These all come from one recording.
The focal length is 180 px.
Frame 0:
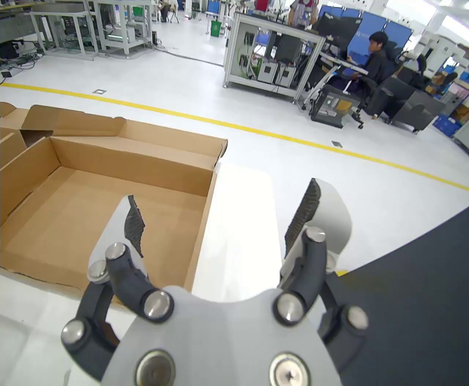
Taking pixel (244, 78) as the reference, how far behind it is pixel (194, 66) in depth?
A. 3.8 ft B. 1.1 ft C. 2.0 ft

C

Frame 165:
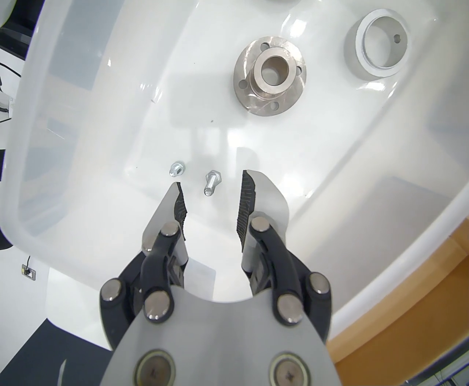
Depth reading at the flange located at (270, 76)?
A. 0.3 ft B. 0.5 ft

B

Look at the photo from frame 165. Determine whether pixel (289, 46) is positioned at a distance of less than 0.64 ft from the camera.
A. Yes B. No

A

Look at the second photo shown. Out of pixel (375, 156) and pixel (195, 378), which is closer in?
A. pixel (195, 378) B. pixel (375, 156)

A

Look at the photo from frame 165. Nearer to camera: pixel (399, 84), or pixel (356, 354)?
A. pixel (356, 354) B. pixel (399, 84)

B

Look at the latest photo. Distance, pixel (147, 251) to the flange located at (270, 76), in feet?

0.5 ft.

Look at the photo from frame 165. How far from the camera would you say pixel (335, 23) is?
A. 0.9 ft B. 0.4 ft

B

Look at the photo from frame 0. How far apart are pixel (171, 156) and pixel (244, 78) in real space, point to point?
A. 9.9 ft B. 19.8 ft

A

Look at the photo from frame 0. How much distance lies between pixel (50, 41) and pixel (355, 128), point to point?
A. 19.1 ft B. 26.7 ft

A

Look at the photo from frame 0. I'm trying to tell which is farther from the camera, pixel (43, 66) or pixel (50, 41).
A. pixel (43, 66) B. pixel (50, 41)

B

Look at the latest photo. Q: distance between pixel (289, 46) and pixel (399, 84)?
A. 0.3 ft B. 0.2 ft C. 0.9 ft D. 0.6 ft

A

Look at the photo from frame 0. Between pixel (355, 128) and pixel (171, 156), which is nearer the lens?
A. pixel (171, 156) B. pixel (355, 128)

A

